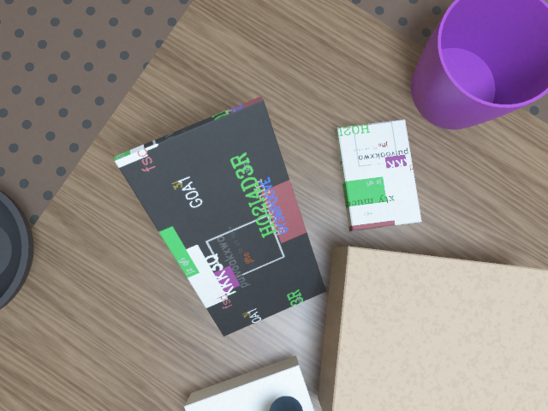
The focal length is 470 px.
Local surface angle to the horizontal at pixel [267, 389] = 0 degrees
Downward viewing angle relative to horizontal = 84 degrees
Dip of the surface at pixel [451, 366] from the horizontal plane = 0 degrees
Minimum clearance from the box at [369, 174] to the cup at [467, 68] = 1.4 centimeters
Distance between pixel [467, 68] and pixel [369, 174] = 10.2 centimeters
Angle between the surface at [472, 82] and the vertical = 90 degrees
